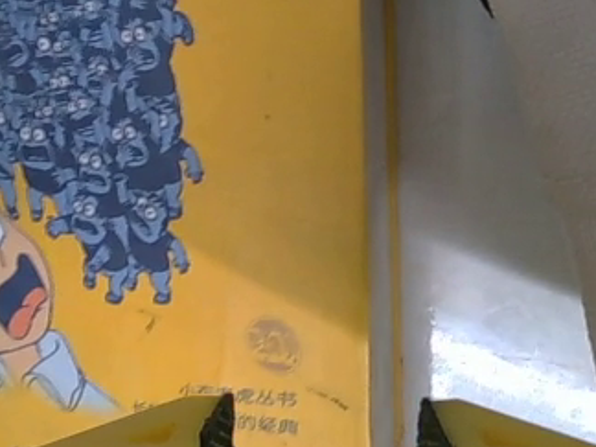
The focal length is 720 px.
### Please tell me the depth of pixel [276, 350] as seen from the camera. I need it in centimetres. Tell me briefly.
The distance from the camera to pixel [276, 350] is 11.9 centimetres.

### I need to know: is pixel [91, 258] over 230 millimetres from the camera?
no

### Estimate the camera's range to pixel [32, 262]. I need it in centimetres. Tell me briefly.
Relative to the camera, pixel [32, 262] sits at a depth of 13.8 centimetres.

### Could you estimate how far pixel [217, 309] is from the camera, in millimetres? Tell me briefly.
The distance between the lens and pixel [217, 309] is 121 millimetres.

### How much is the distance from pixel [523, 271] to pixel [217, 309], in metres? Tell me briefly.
The vector from pixel [523, 271] to pixel [217, 309] has a length of 0.049 metres.

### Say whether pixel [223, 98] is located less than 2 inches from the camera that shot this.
no

